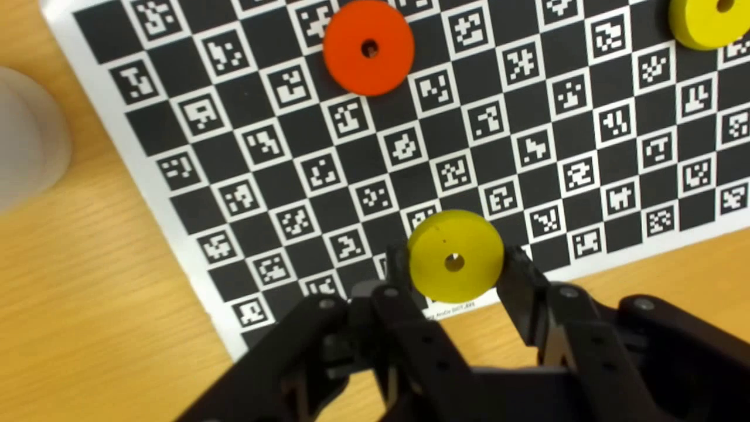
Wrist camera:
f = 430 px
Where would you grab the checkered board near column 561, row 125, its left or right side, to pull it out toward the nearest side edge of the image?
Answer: right
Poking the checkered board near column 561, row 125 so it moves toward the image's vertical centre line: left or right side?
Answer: right
